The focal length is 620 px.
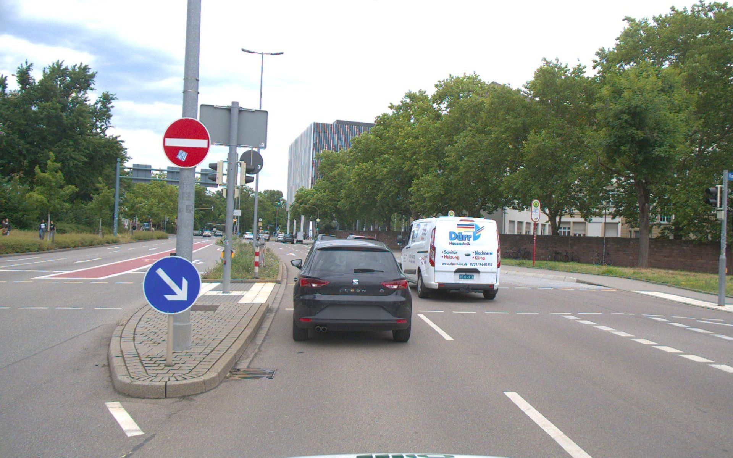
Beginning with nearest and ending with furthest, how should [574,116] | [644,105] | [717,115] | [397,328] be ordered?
1. [397,328]
2. [644,105]
3. [717,115]
4. [574,116]

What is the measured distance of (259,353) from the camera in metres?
8.19

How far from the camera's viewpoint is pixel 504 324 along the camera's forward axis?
11445 millimetres

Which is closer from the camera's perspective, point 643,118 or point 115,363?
point 115,363

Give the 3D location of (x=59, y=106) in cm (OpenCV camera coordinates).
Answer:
(-3433, -1244, 6766)

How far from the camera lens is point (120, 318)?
11.4 m

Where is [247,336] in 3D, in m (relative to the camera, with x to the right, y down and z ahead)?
(-1.79, 1.52, 8.85)

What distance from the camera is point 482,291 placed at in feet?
47.1

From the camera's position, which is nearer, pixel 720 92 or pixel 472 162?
pixel 720 92

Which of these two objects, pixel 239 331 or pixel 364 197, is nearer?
pixel 239 331

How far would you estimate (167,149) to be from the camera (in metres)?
7.44

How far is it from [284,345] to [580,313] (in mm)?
7438

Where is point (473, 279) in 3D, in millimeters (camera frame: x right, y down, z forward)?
(2378, 1215, 14437)

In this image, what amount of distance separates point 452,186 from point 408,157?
301 inches

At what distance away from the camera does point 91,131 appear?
67139 mm

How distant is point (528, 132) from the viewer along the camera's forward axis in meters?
59.7

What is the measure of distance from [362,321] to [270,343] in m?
1.66

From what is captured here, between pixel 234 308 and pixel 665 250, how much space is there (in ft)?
144

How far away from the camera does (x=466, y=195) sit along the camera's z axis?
6629 cm

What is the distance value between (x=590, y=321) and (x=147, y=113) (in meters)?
8.91

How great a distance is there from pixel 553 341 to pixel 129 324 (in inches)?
265

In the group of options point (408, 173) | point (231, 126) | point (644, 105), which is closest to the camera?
point (231, 126)

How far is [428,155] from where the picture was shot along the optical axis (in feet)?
224
